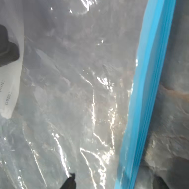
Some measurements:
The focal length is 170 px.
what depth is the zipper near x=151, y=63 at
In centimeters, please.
10cm.
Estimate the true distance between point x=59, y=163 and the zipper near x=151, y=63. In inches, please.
5in.
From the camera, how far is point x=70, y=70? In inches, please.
5in.
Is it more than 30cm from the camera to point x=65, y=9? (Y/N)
N.
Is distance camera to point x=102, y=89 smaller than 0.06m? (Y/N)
N.
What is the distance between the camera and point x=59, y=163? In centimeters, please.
16cm.
